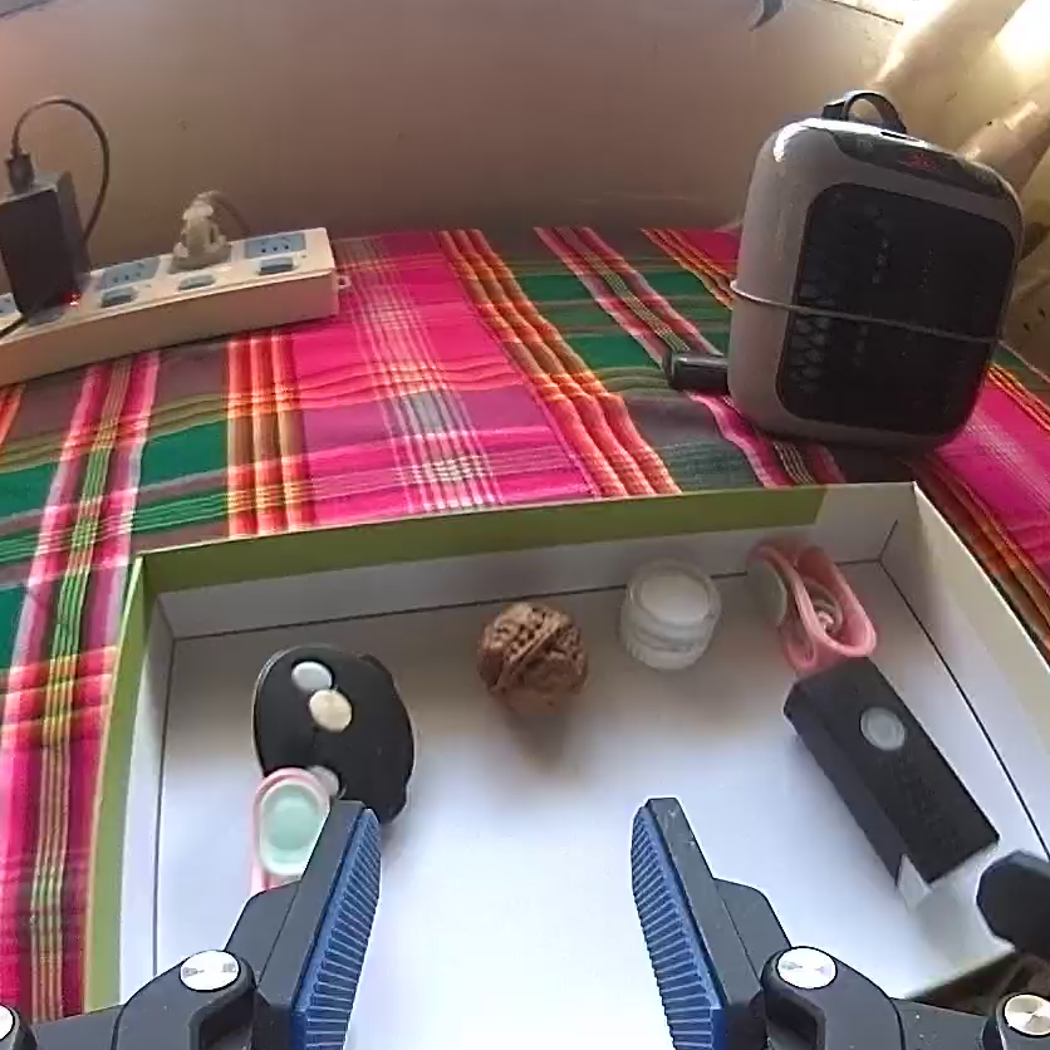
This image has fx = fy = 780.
Prompt: How wide do my fingers need to spread to hold the walnut at pixel (534, 651)? Use a full sentence.
Response: The span of the walnut at pixel (534, 651) from edge to edge is 2.8 centimetres.

Prompt: distance from camera to the walnut at pixel (534, 651)? Use a full sentence.
Response: The estimated depth of the walnut at pixel (534, 651) from the camera is 18.7 centimetres.

